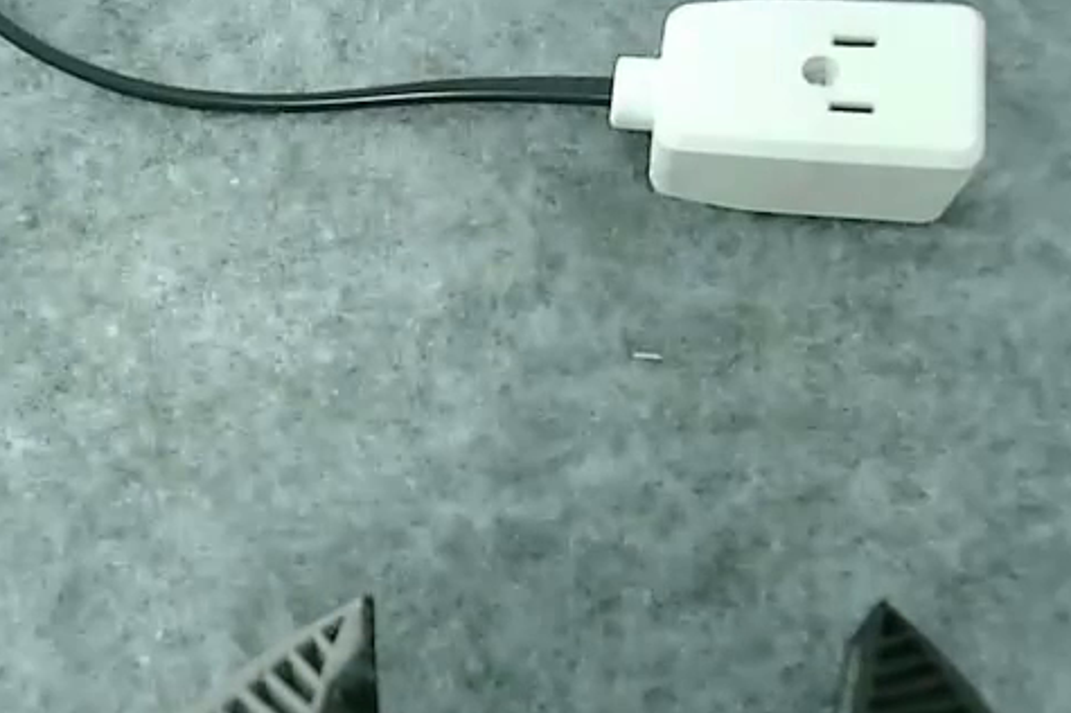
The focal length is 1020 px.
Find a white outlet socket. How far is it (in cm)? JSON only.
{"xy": [817, 107], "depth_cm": 15.6}
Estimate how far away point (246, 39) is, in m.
0.182
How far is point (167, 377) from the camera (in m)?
0.165
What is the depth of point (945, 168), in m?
0.154
